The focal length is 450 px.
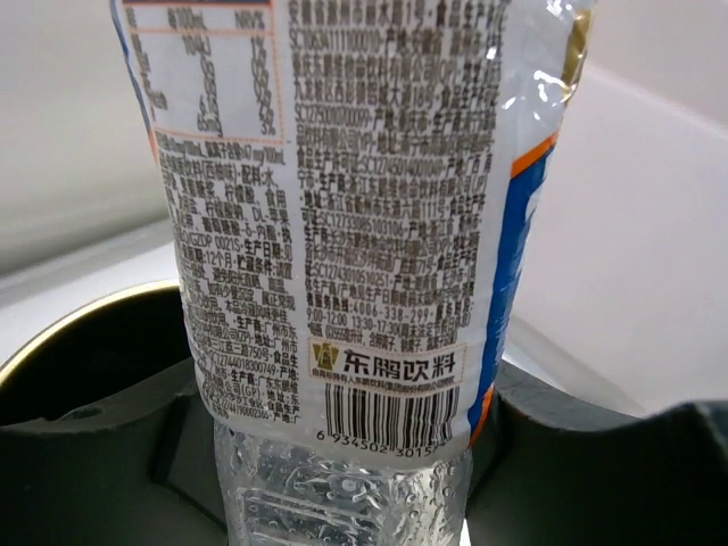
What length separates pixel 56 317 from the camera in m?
0.50

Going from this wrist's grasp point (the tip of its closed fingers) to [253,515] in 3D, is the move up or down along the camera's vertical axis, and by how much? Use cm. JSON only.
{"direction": "down", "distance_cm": 2.9}

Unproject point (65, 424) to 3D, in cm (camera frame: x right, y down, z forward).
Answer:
(-4.3, 2.1, 6.3)

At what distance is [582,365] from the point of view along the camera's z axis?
79.2cm

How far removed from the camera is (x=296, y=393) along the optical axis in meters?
0.07

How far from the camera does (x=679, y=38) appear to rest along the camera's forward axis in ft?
1.86

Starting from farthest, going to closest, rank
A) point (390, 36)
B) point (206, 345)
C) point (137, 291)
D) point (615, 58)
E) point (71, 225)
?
1. point (615, 58)
2. point (71, 225)
3. point (137, 291)
4. point (206, 345)
5. point (390, 36)

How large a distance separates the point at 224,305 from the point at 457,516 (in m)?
0.06

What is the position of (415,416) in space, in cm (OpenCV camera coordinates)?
(0.7, 2.1, 6.8)

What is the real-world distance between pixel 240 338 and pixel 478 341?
0.04 metres

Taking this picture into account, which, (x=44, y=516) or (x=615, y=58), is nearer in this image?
(x=44, y=516)

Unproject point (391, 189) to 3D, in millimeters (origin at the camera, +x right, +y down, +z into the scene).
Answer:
(3, -11, 54)

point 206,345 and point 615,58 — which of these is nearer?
point 206,345

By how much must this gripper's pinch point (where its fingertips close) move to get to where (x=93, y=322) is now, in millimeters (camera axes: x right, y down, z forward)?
(-145, 8, 95)

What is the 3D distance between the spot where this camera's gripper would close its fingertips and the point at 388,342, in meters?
0.09

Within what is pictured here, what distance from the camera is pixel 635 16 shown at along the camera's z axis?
583mm

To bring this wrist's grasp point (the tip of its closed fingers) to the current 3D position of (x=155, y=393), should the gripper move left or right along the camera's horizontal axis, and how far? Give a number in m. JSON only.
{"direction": "left", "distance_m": 0.035}

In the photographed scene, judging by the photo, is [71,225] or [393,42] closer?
[393,42]

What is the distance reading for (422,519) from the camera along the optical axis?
8.0 cm

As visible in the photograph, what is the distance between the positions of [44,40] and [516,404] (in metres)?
0.49

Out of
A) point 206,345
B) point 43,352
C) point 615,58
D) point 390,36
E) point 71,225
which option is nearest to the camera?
point 390,36

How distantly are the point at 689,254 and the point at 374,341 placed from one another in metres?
0.74

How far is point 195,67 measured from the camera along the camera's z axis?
0.05 meters

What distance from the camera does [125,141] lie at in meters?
0.52

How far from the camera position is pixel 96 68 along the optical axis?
43.6cm

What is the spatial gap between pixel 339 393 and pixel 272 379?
1.1cm

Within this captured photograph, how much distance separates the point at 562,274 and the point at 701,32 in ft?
1.22
